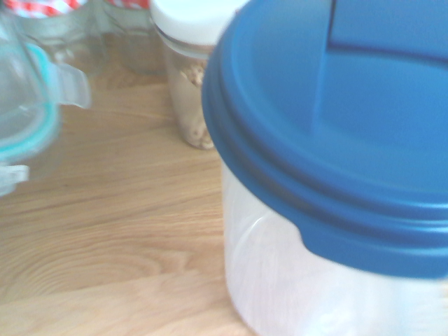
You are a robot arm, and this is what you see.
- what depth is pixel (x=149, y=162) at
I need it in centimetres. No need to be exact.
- Roughly 38 centimetres.
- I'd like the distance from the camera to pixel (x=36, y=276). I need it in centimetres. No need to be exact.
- Somewhere near 32 centimetres.
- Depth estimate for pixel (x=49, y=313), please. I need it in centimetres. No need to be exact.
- Maybe 30 centimetres.
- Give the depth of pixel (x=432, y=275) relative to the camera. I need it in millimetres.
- Maybe 129 millimetres.
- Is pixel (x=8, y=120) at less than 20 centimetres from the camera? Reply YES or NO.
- NO.
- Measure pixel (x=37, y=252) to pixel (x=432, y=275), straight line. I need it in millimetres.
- Roughly 289 millimetres in a straight line.
